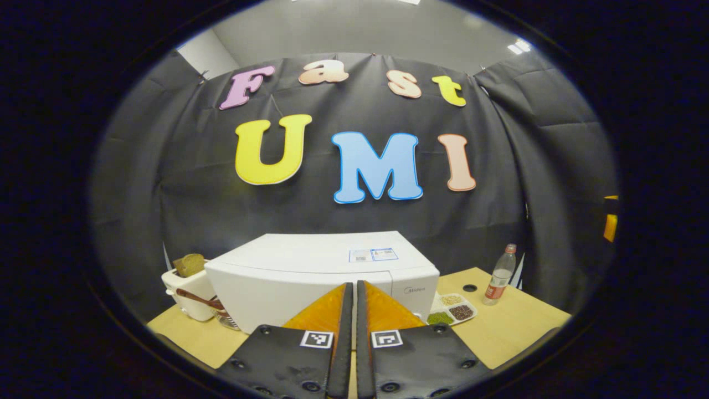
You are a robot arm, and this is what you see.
Which has the larger depth value, the point at (294, 154) or the white microwave seen at (311, 275)? Not visible? Then just say 'N/A'.
the point at (294, 154)
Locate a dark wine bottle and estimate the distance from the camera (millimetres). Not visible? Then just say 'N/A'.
N/A
I'd like the distance from the camera to the point at (316, 77). Roughly is fine.
about 693 mm
